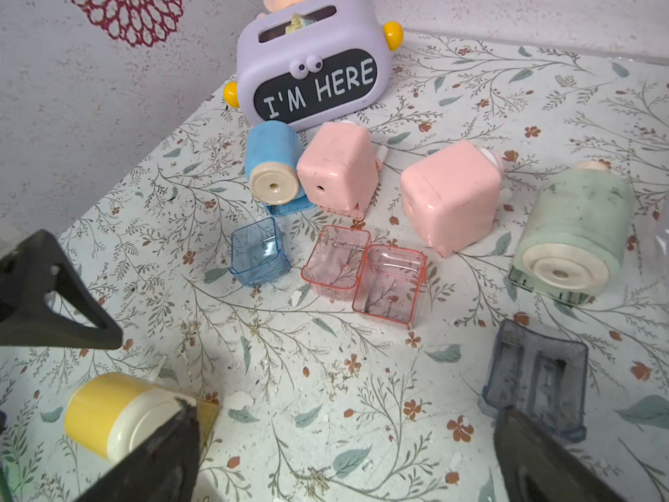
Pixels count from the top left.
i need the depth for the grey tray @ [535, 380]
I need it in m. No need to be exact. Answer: It's 0.22 m away.
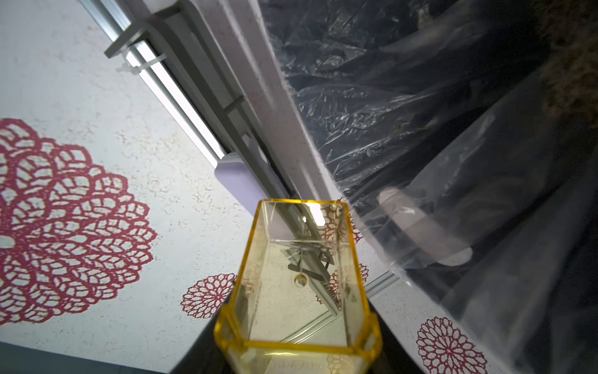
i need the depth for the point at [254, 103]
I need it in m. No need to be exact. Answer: It's 0.34 m away.
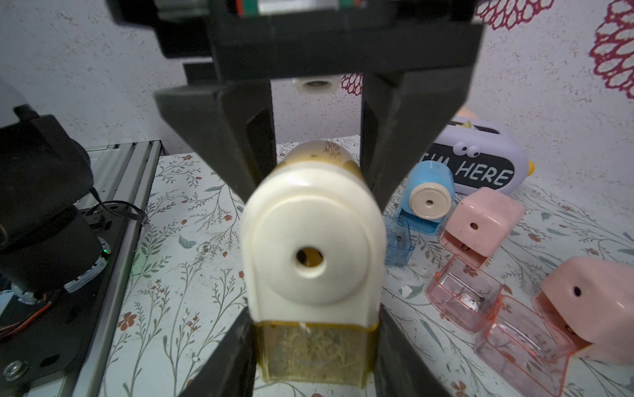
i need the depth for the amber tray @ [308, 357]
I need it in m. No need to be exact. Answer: It's 0.08 m away.
